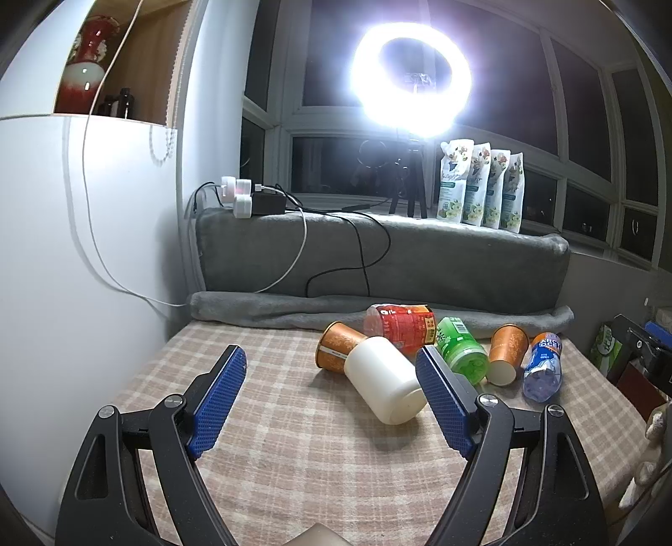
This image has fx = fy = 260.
**What distance is the surface at (353, 293) from the camera at in inches? Tell me briefly.**
The surface at (353, 293) lies at roughly 18.5 in from the camera.

**Checking: how far is the surface at (267, 163) from my camera right now in inches? Tell me briefly.**
From the lens, the surface at (267, 163) is about 41.3 in away.

**Work out how far the surface at (166, 301) is from the surface at (225, 258). I need it in inches. Tell me briefly.**
A string stretched from the surface at (166, 301) to the surface at (225, 258) would measure 6.1 in.

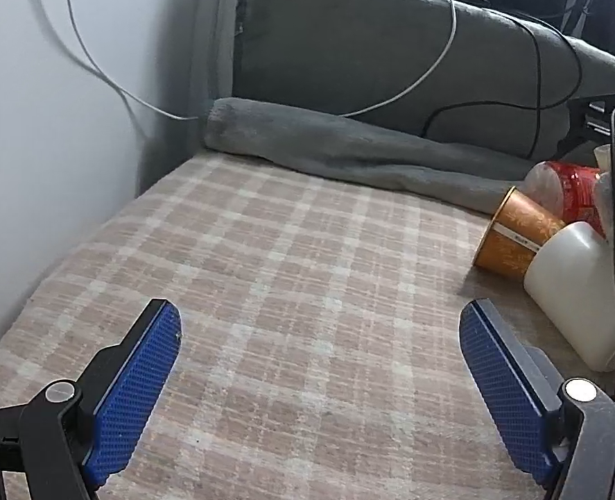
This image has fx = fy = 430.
**What distance is the surface at (168, 314) from the camera at in inches? Tell me briefly.**
The surface at (168, 314) lies at roughly 4.4 in from the camera.

**Checking: how far is the surface at (405, 464) from my camera right now in inches? Tell me briefly.**
From the lens, the surface at (405, 464) is about 7.3 in away.

**Work out how far the surface at (168, 314) is from the surface at (561, 268). I need it in inches. Tell me briefly.**
A string stretched from the surface at (168, 314) to the surface at (561, 268) would measure 10.0 in.

